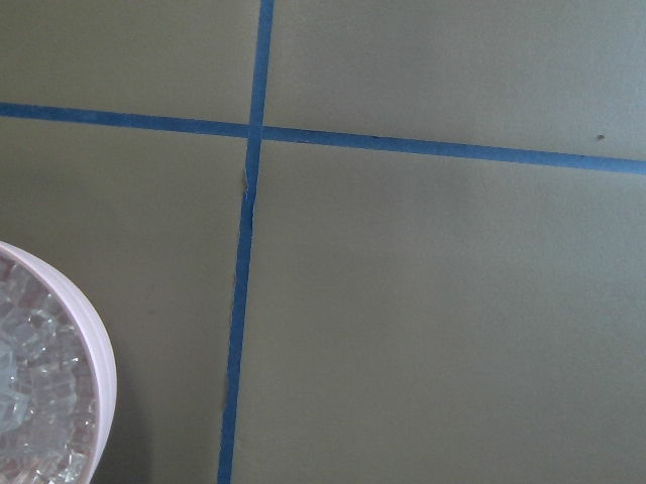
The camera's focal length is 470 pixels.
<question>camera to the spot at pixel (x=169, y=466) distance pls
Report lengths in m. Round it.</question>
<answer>0.34</answer>
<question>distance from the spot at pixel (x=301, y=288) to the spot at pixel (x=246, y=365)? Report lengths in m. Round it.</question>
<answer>0.07</answer>
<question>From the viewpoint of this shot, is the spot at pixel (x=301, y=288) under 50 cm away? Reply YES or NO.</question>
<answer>YES</answer>
